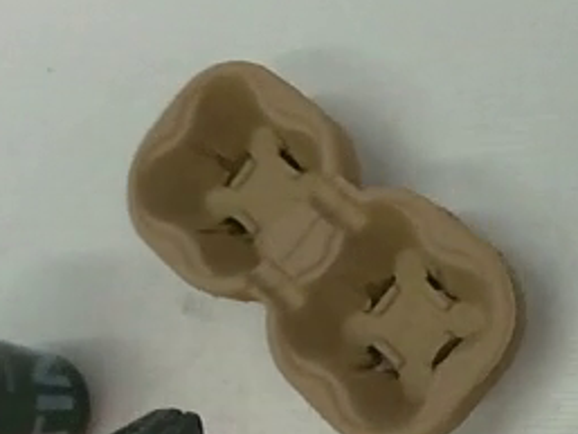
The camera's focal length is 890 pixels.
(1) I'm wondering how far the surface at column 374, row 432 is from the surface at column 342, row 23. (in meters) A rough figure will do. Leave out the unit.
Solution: 0.24
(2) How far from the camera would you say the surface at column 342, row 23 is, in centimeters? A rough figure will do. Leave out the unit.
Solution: 51
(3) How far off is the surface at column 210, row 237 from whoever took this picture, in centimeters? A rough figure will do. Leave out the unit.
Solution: 46
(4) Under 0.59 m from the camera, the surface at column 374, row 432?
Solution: Yep
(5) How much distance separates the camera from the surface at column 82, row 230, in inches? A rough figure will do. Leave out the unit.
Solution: 22
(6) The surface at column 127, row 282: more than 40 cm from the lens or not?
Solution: Yep
